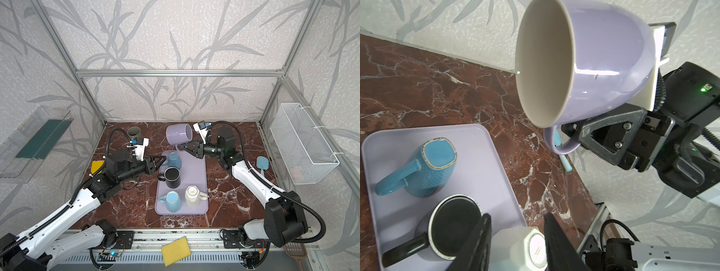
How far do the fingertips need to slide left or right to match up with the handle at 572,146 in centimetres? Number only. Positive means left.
-6.1

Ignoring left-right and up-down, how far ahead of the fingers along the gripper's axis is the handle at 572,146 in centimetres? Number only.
7.8

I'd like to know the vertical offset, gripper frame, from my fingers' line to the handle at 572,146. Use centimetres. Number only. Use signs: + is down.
-0.4

